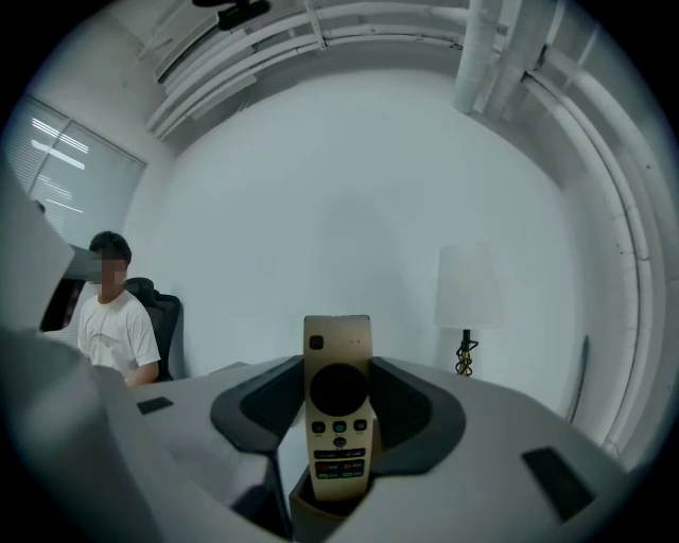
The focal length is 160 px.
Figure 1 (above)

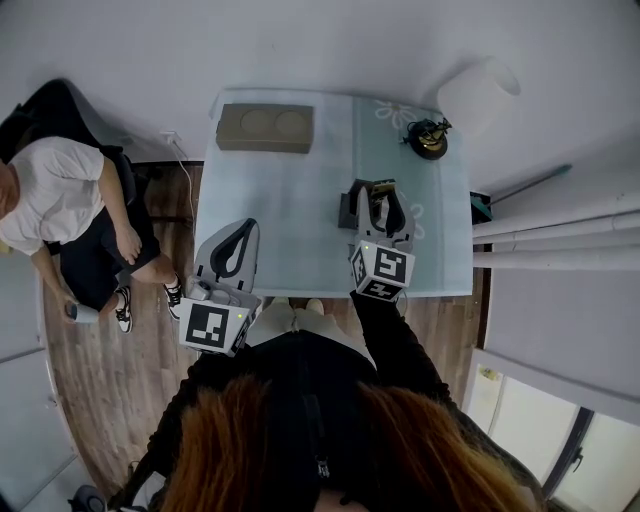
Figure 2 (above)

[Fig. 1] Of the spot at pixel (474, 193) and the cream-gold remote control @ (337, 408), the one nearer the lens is the cream-gold remote control @ (337, 408).
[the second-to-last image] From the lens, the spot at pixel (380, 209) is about 49.6 centimeters away.
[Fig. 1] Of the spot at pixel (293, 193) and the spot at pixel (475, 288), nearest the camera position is the spot at pixel (475, 288).
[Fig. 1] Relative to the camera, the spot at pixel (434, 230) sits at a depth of 44.9 centimeters.
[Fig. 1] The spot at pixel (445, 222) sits 44.5 centimeters from the camera.
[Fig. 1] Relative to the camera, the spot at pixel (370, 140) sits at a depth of 54.7 centimeters.
